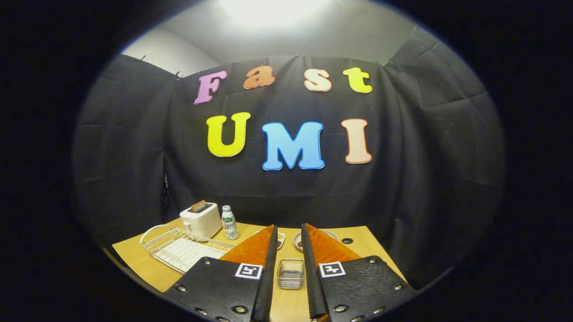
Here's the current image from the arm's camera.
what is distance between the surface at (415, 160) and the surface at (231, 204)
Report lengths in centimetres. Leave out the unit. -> 116.2
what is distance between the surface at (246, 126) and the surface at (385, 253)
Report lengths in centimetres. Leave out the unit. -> 103.8
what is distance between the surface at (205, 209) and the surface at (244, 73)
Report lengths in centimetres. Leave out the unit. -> 104.3
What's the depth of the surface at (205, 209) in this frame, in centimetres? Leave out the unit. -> 60.8
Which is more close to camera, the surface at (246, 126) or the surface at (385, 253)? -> surface at (385, 253)
